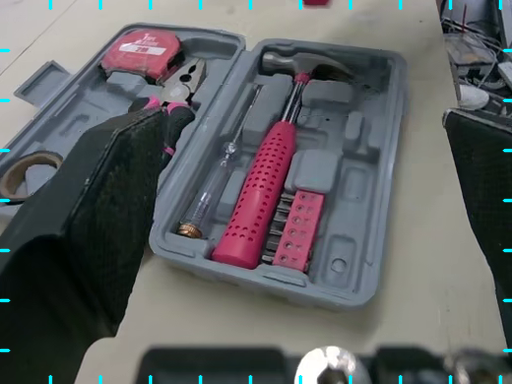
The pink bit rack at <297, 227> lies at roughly 8.0 inches from the camera.
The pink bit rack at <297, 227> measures 0.6 inches across.
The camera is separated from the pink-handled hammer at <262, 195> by 8.4 inches.
